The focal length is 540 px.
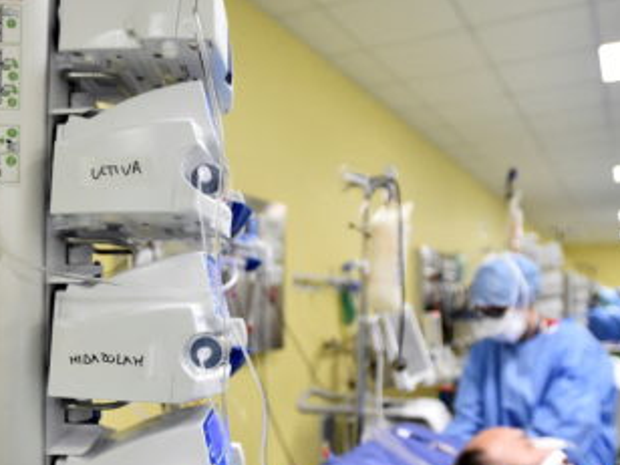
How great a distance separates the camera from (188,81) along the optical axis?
0.67m

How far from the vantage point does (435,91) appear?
3.61 meters

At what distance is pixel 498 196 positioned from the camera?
7.03 m

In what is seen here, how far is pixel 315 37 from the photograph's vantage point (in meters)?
2.88

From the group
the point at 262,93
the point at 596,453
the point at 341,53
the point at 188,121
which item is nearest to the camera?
the point at 188,121

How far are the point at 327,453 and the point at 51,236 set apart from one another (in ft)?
6.51

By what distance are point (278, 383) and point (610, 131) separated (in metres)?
3.40

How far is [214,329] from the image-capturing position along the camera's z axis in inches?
23.9

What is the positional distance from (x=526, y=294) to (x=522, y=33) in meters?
1.33

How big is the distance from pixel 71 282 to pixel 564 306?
17.8 feet

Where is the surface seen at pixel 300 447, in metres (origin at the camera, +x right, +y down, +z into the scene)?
(-0.05, 1.11, 2.70)

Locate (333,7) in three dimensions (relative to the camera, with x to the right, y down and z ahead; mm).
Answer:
(102, -1040, 2578)

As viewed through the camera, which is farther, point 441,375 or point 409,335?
point 441,375

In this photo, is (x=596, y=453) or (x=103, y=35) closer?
(x=103, y=35)

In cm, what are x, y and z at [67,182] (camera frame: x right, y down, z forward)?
(-28, -6, 61)

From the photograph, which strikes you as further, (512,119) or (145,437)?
(512,119)

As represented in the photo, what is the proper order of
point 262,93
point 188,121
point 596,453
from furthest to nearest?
1. point 262,93
2. point 596,453
3. point 188,121

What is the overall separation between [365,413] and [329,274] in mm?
865

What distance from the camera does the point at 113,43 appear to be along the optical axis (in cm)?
63

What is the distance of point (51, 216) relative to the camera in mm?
644

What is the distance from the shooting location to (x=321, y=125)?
9.94 ft

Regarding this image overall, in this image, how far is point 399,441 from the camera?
1856 millimetres

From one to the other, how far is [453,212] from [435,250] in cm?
87
